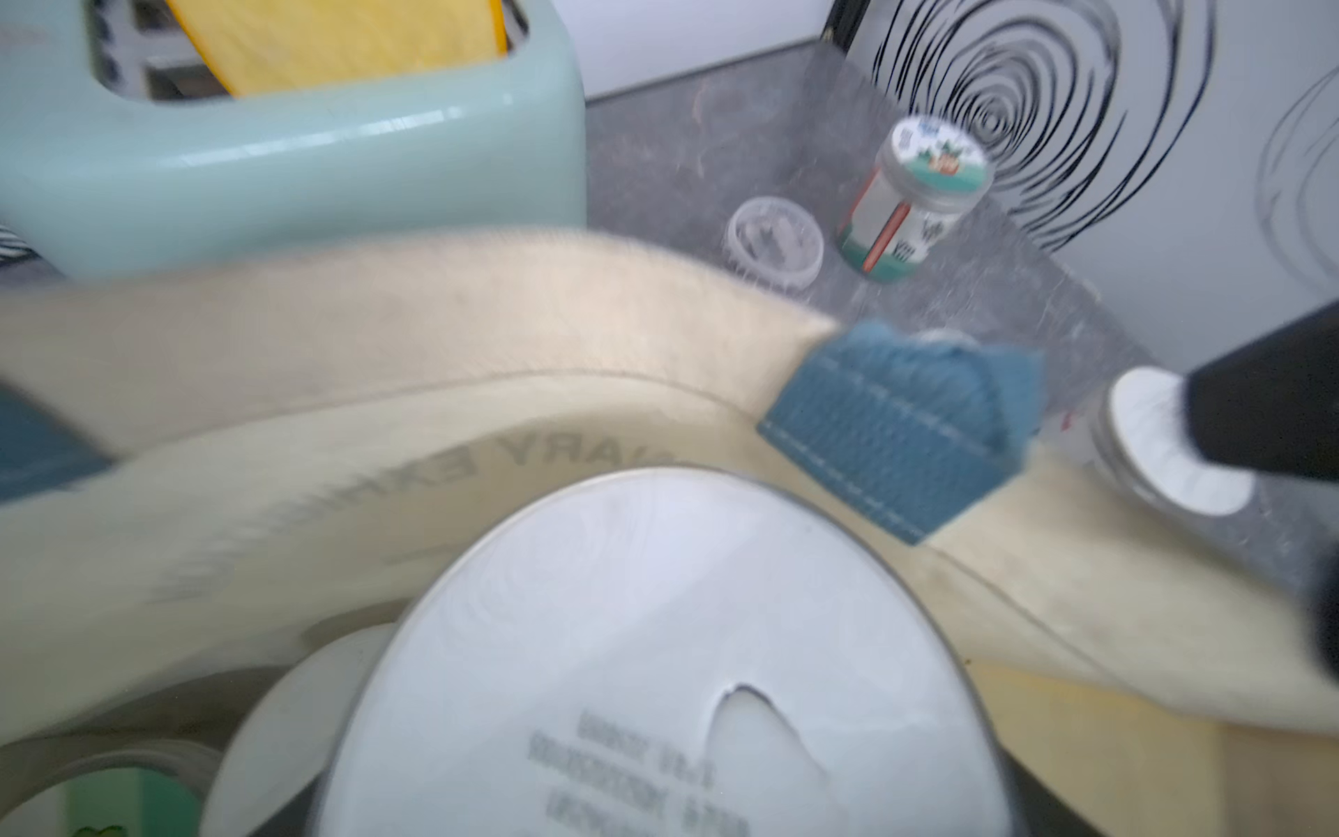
Q1. Quick check: width of the white-lidded seed jar near (932, 176)? Give it in metres. Round it.
A1. 0.07m.

